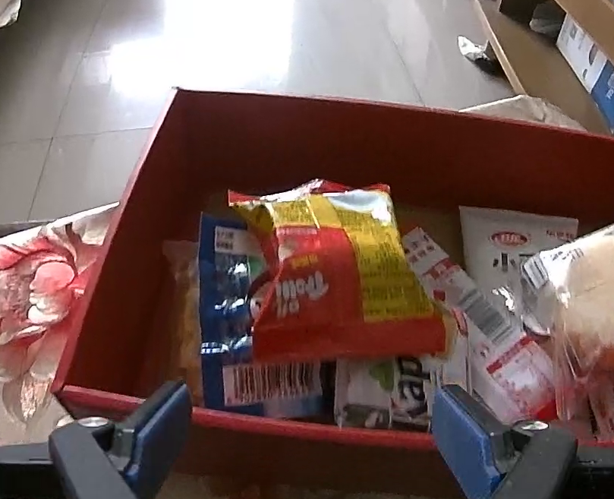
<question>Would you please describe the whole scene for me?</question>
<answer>An open red box holds a pile of packaged goods, with a shiny red and yellow packet lying on top of blue, white and clear ones. Two gripper fingers are visible at the bottom edge, and a pale, glossy tiled floor can be seen behind the box.</answer>
<question>Farther one, the red box at <385, 146> or the snack packets at <347, 283>? Tell me briefly.</question>
<answer>Looks like the red box.</answer>
<question>how far away is the surface at <20, 181> from the camera in this shot
Tell me briefly.</question>
<answer>0.708 m from the camera.</answer>
<question>Depth to the surface at <609, 373>, please. Tell me briefly.</question>
<answer>The surface at <609, 373> sits about 0.212 m away.</answer>
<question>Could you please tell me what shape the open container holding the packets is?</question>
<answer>The open container is rectangular.</answer>
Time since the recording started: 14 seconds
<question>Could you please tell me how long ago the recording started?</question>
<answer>The recording started 14 seconds ago.</answer>
<question>Distance from camera to the surface at <592, 200> minus distance to the surface at <8, 333>: what is it? Tell me briefly.</question>
<answer>Estimated 0.041 m.</answer>
